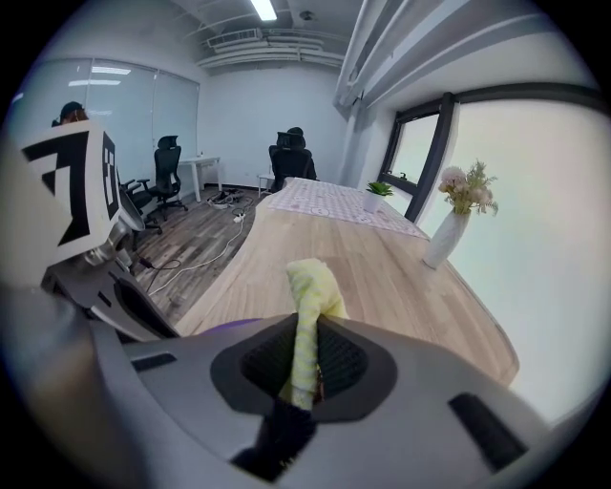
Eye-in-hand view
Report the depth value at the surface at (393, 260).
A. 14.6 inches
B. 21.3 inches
A

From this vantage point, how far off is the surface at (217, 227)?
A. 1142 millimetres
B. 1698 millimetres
B

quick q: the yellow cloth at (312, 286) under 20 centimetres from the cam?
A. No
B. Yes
B

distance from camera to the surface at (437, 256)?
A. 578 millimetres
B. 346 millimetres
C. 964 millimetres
B

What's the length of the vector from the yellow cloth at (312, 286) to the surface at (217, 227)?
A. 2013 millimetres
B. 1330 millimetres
A

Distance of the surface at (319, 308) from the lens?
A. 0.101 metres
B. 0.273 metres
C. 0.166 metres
A

